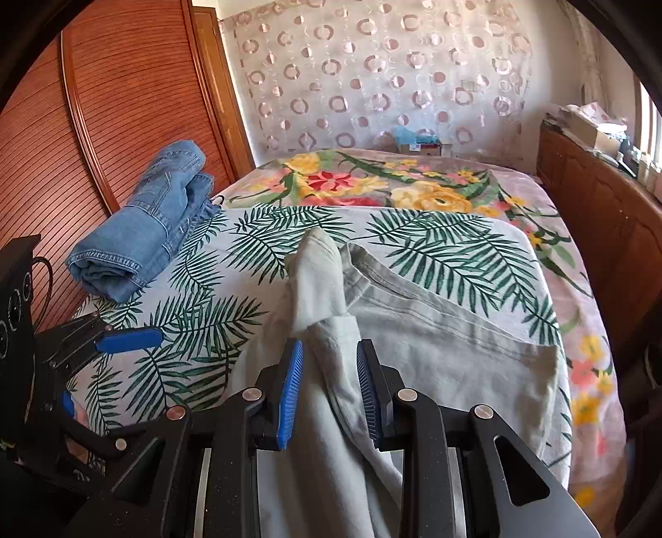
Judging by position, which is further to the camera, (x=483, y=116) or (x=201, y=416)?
(x=483, y=116)

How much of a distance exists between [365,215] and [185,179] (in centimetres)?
25.6

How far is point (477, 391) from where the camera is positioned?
14.2 centimetres

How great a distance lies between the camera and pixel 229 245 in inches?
12.51

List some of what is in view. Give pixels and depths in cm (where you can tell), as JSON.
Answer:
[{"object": "seamed band", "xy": [372, 273]}, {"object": "curtained wall", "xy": [372, 75], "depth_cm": 135.1}, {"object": "grey pants", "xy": [435, 352], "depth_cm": 16.7}, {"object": "wooden wardrobe", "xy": [104, 104]}]

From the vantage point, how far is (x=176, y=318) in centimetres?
23.8

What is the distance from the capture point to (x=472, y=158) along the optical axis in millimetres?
1509

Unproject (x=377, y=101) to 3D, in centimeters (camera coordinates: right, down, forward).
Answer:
(35.2, -134.7, 149.2)

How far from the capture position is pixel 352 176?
1019 millimetres

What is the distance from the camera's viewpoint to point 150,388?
0.587 ft

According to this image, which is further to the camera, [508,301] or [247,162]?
[247,162]

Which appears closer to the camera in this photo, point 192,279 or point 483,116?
point 192,279

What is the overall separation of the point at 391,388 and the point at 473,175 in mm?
1199

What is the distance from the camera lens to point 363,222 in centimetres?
30.5

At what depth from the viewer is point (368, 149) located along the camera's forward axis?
1772 millimetres

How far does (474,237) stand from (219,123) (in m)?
1.322

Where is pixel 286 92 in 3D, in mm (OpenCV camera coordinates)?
(-328, -1540, 1599)

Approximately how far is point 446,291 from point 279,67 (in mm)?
2175
